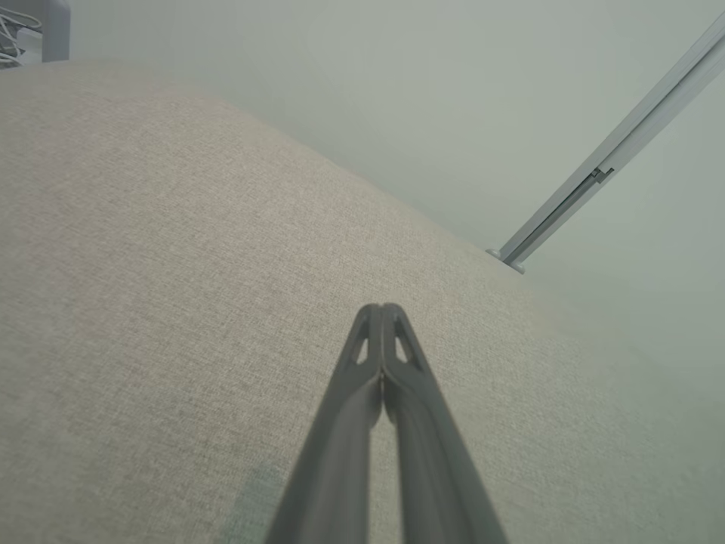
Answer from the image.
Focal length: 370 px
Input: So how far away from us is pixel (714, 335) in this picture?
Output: 84.3 cm
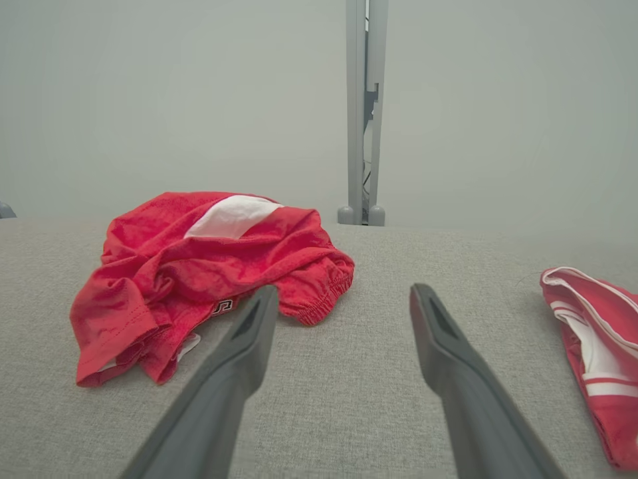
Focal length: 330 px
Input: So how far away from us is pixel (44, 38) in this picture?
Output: 71.5 cm
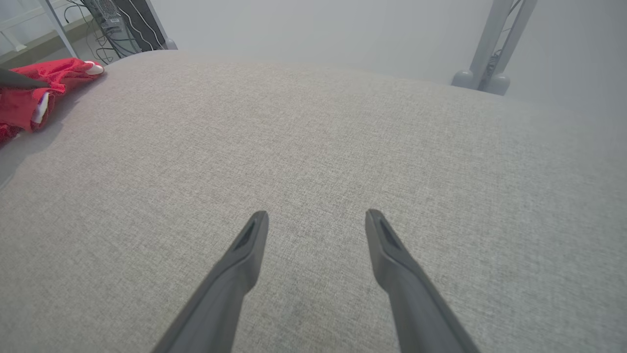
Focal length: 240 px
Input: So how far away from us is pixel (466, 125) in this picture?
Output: 21.0 cm
